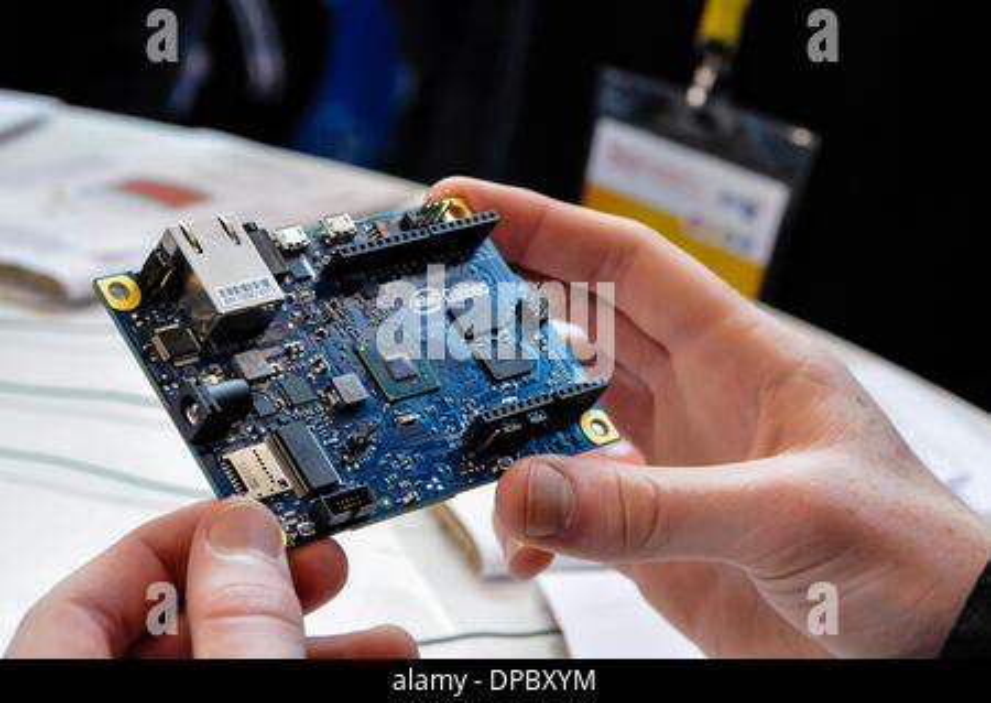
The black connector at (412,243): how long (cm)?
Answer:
4.5 cm.
